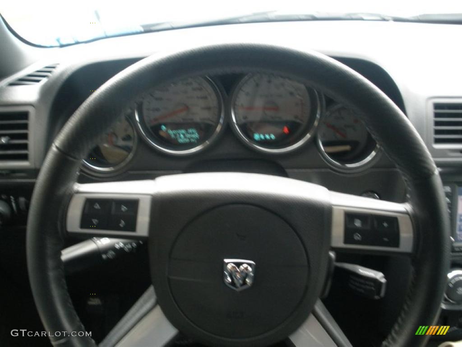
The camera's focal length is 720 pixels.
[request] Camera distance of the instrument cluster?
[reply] From where the picture was taken, the instrument cluster is about 35.4 inches away.
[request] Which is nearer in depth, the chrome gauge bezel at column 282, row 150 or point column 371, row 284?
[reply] Comparing how far the chrome gauge bezel at column 282, row 150 and point column 371, row 284 are from the camera, the nearer is point column 371, row 284.
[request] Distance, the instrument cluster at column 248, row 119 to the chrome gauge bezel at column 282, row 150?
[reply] Straight-line distance, the instrument cluster at column 248, row 119 to the chrome gauge bezel at column 282, row 150: 2.4 inches.
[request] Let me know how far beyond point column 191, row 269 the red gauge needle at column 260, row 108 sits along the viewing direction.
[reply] How much farther the red gauge needle at column 260, row 108 is than point column 191, row 269 from the camera: 8.7 inches.
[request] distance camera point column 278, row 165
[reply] From where the picture was taken, point column 278, row 165 is about 34.8 inches away.
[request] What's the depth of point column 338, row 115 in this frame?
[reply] The camera depth at point column 338, row 115 is 35.6 inches.
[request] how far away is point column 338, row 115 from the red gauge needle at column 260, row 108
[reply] The direct distance between the red gauge needle at column 260, row 108 and point column 338, row 115 works out to 3.9 inches.
